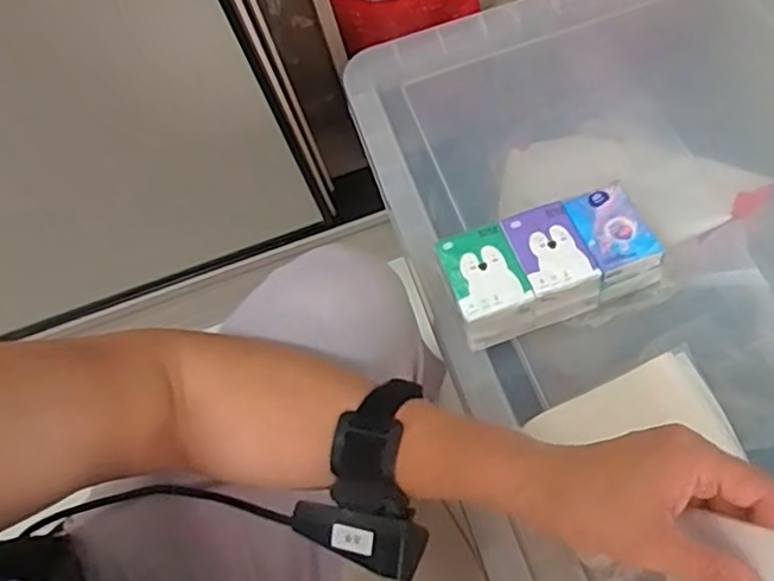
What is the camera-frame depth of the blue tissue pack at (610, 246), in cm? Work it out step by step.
Edge pixels: (599, 189), (638, 290)
Actual size parallel to the image plane ≈ 8.4 cm
Apparent size = √((638 - 599)² + (290 - 189)²) = 108 px
Focal length ≈ 680 px
Depth = focal length × actual size / apparent size = 680 × 8.4 / 108 = 52.9 cm
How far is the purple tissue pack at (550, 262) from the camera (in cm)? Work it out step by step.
Edge pixels: (537, 206), (574, 316)
Actual size parallel to the image plane ≈ 8.8 cm
Apparent size = √((574 - 537)² + (316 - 206)²) = 116 px
Depth = focal length × actual size / apparent size = 680 × 8.8 / 116 = 51.6 cm
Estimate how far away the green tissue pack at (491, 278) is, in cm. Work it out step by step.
Edge pixels: (469, 230), (509, 339)
Actual size parallel to the image plane ≈ 8.7 cm
Apparent size = √((509 - 469)² + (339 - 230)²) = 116 px
Depth = focal length × actual size / apparent size = 680 × 8.7 / 116 = 51.0 cm
